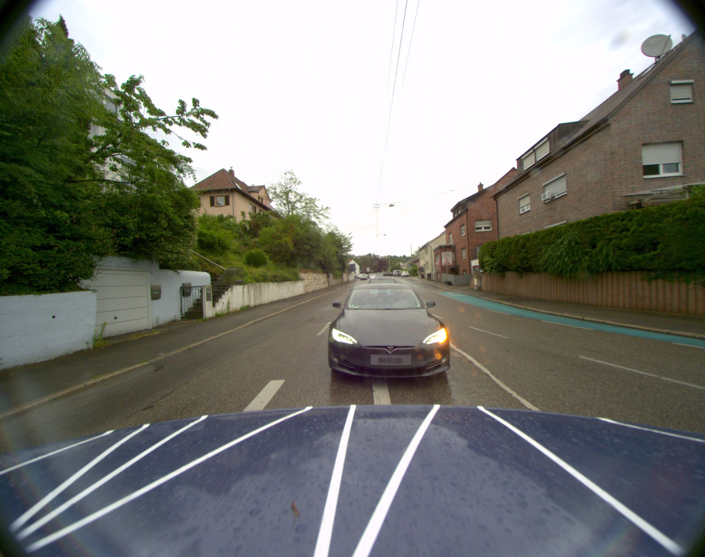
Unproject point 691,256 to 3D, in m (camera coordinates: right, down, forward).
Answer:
(11.30, -0.83, 8.28)

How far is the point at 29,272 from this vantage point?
506 centimetres

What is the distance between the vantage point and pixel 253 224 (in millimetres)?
25344

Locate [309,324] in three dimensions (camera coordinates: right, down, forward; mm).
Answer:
(-1765, 1678, 9734)

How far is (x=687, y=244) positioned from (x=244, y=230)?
98.0ft

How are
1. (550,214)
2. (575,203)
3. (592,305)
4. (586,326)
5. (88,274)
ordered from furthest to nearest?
(550,214) → (575,203) → (592,305) → (586,326) → (88,274)

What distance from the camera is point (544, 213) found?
651 inches

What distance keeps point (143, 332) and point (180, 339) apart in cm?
230

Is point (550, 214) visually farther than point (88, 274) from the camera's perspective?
Yes

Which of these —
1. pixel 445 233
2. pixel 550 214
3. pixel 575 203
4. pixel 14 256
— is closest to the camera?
pixel 14 256

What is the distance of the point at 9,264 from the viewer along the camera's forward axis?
478 centimetres

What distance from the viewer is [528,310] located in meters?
11.6

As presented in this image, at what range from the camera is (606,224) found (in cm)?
1027

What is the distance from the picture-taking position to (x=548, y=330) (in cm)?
776

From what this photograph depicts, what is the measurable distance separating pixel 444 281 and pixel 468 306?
20778mm

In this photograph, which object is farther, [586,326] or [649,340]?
[586,326]

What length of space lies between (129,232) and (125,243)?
65 cm

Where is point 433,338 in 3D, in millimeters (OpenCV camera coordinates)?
(1180, 843, 3672)

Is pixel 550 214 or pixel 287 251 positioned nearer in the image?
pixel 550 214

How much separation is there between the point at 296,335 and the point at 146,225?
660cm

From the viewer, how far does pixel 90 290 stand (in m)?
7.30

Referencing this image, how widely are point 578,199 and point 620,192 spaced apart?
2.09 metres

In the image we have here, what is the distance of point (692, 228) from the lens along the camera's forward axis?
26.8ft
